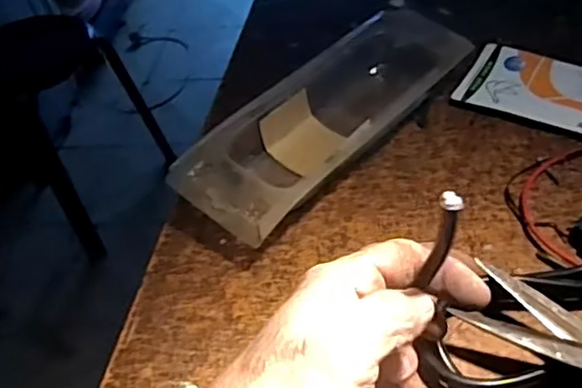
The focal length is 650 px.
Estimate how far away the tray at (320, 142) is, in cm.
48.3
